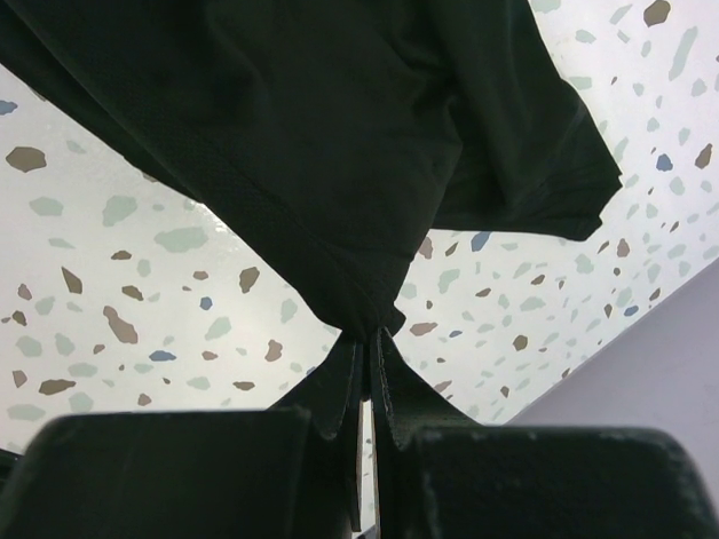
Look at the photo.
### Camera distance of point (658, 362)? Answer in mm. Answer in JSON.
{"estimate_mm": 435}

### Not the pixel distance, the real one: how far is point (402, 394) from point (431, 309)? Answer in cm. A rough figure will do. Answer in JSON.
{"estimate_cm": 26}

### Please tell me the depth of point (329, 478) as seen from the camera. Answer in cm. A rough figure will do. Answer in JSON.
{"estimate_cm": 5}

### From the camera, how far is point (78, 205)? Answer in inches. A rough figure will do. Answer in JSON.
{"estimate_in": 9}

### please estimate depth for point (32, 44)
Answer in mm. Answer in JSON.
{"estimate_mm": 199}

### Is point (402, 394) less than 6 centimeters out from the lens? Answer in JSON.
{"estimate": false}

